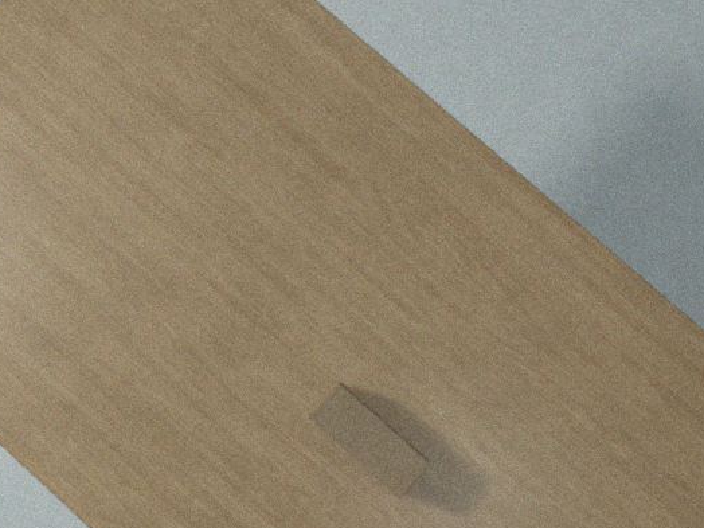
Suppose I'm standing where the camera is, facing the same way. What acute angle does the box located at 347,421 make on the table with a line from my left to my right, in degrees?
About 42 degrees.
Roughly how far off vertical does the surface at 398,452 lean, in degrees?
About 90 degrees.
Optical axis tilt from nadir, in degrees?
About 10 degrees.
